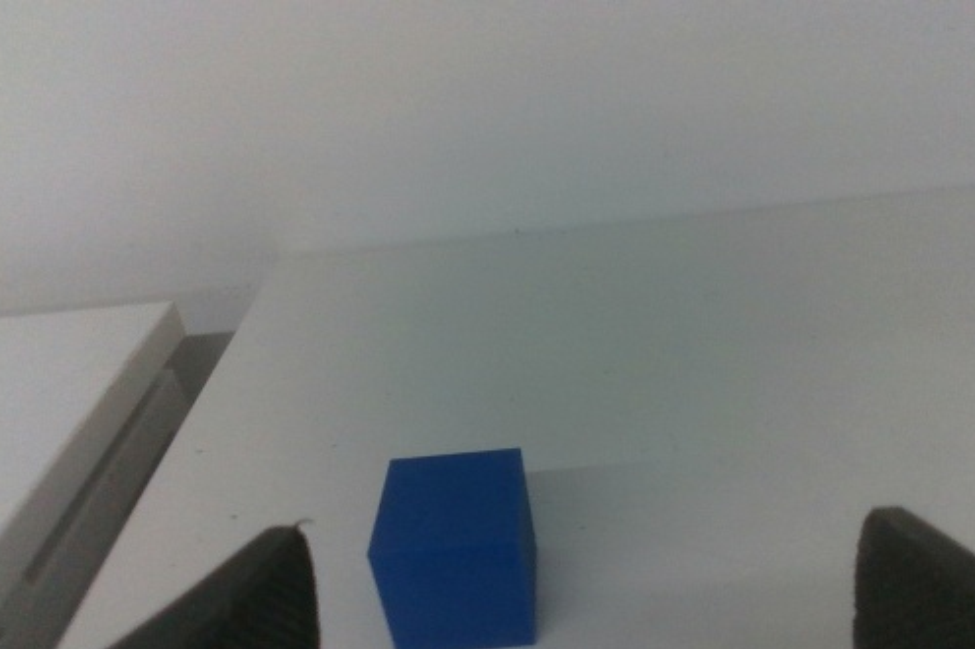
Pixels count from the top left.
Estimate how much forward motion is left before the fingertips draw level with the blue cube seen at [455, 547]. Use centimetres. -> Approx. 14.6 cm.
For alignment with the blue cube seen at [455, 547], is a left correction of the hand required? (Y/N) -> Y.
